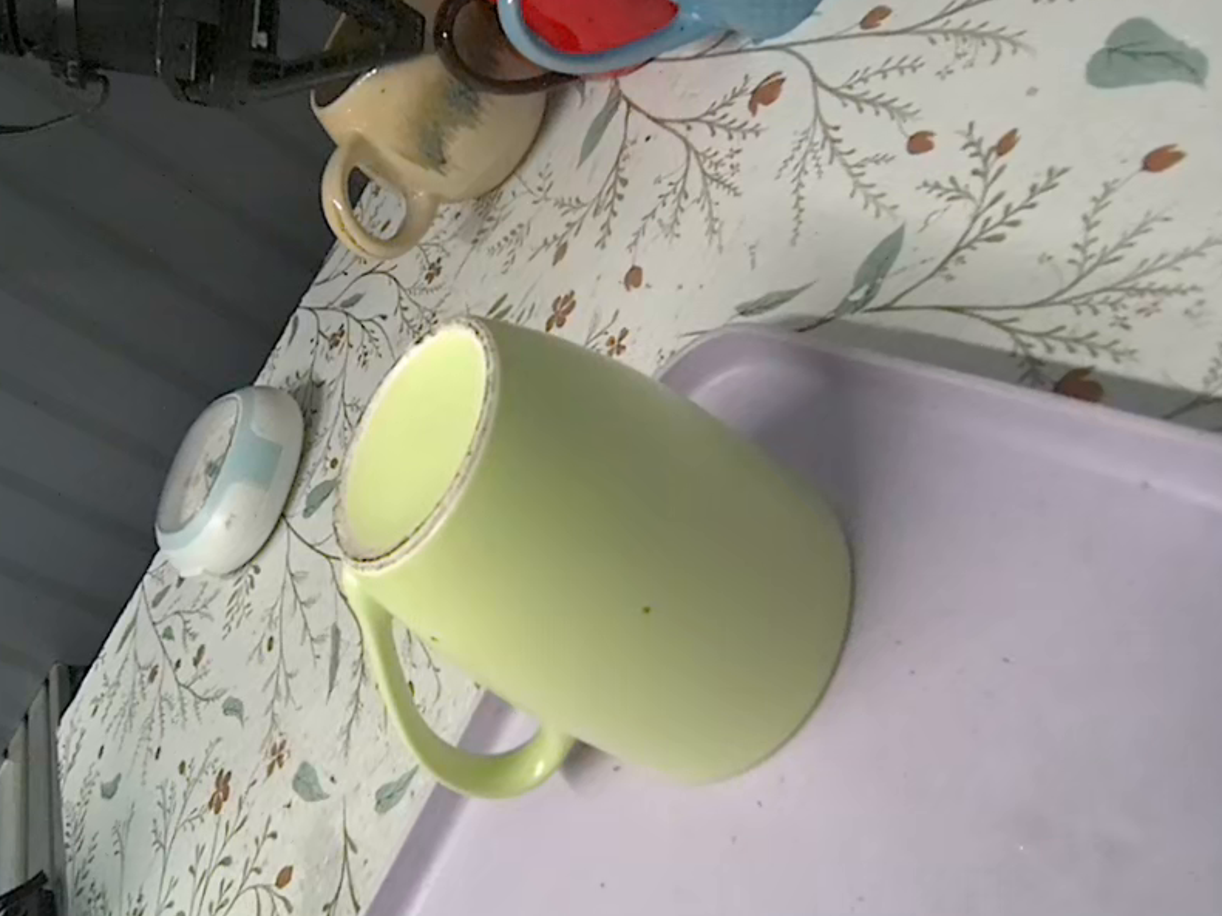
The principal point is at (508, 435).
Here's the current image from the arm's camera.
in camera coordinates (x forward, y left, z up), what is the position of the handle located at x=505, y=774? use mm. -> (284, -10, -87)
